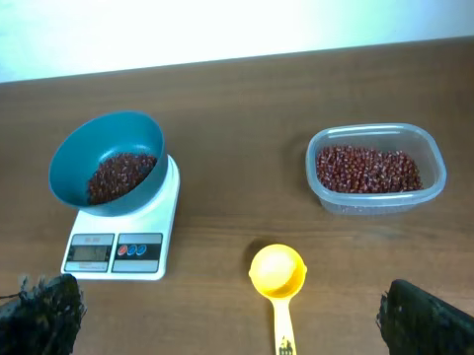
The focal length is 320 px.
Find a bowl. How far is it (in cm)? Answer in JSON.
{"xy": [122, 132], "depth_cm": 50.8}
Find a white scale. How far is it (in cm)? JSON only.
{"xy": [118, 246], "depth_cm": 45.3}
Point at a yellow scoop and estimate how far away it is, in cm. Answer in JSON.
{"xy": [278, 267], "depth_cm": 39.0}
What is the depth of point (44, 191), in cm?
56.0
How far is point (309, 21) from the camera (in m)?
0.616
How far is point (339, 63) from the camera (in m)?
0.634
